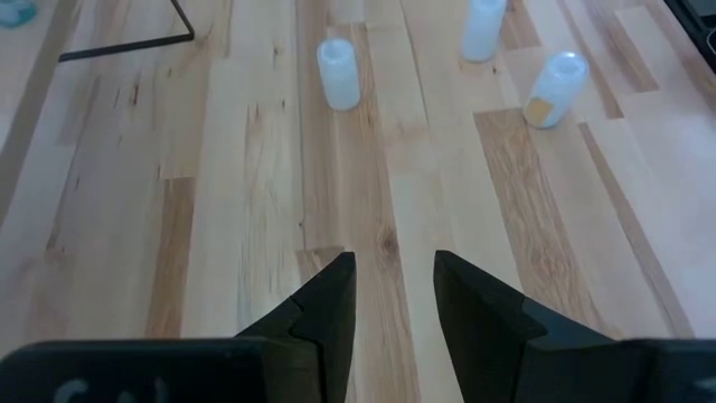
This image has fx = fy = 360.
[request] Looking at the small white bottle at column 337, row 52, how wide is it?
[reply] Probably around 0.032 metres.
[request] Estimate how far from the lens the small white bottle at column 337, row 52 is.
[reply] Maybe 0.307 metres.
[request] Tell me the actual length of the small white bottle at column 337, row 52.
[reply] It measures roughly 0.065 metres.
